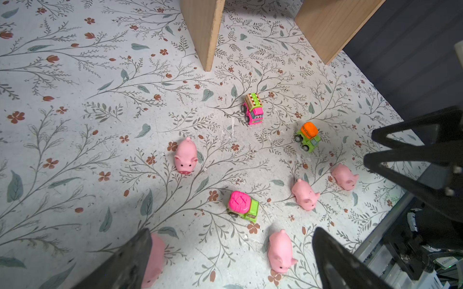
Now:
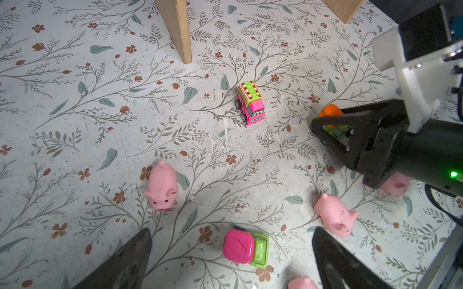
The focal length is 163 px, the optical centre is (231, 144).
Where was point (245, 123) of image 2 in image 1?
[247, 123]
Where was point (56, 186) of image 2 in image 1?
[102, 144]
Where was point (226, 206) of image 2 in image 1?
[229, 179]
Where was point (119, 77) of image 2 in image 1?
[153, 71]
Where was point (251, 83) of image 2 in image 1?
[256, 94]
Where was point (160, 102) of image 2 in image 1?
[184, 96]
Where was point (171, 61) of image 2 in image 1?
[195, 67]
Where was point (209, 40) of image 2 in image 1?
[224, 57]
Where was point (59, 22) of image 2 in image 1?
[107, 19]
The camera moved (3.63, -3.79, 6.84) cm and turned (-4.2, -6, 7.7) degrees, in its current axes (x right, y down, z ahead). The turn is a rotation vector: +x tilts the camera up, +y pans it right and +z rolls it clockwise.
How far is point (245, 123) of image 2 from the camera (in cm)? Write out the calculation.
In image 1: (247, 123)
Lens distortion: small
With the camera's turn undone = (247, 123) rotated by (4.2, 6, -7.7) degrees = (261, 107)
Shift in x = 261 - 245 = 16 px
Pixels from centre = 261 - 231 = 30 px
Depth = (focal length * move right - pixels from centre * move ahead) / shift = (163 * 3.63 - 30 * 6.84) / 16 = (591.69 - 205.2) / 16 = 386.49 / 16 = 24.2 cm
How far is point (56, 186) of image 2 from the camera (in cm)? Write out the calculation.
In image 1: (102, 144)
Lens distortion: small
With the camera's turn undone = (102, 144) rotated by (4.2, 6, -7.7) degrees = (128, 147)
Shift in x = 128 - 56 = 72 px
Pixels from centre = 128 - 231 = -103 px
Depth = (focal length * move right - pixels from centre * move ahead) / shift = (163 * 3.63 - (-103) * 6.84) / 72 = (591.69 - (-704.52)) / 72 = 1296.21 / 72 = 18.0 cm
